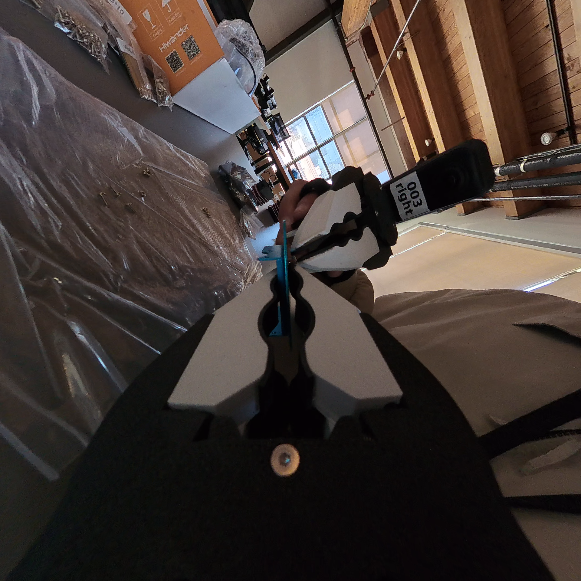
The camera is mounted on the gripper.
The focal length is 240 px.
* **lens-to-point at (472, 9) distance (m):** 2.59
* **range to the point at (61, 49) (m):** 0.17
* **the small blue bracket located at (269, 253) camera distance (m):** 0.13
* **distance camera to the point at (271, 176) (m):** 4.60
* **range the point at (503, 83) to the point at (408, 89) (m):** 2.31
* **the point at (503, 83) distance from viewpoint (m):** 2.78
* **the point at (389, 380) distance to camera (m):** 0.07
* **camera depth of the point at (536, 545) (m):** 0.14
